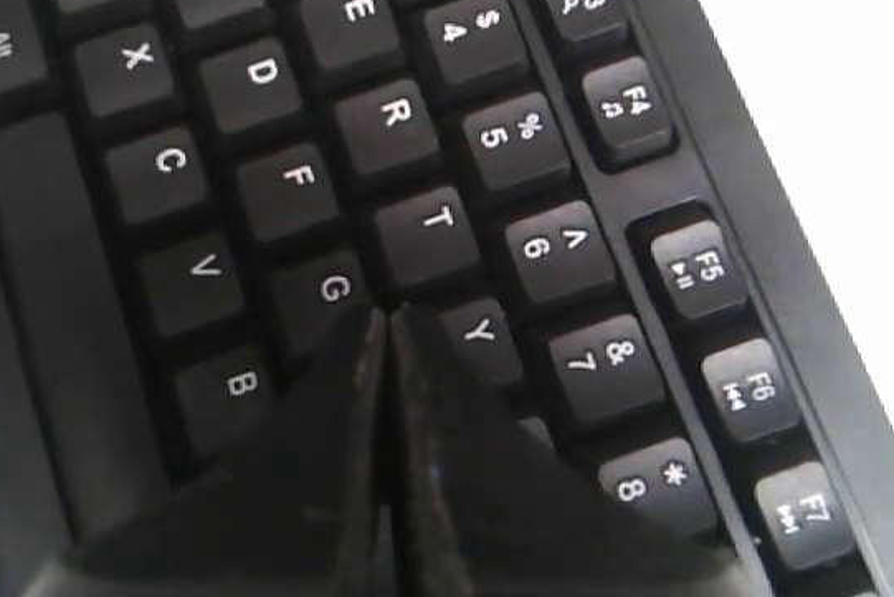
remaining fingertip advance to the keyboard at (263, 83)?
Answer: about 3.2cm
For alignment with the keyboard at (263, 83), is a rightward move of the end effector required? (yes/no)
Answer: no
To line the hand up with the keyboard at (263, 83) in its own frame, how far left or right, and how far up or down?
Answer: left: 2.0cm, then up: 4.1cm
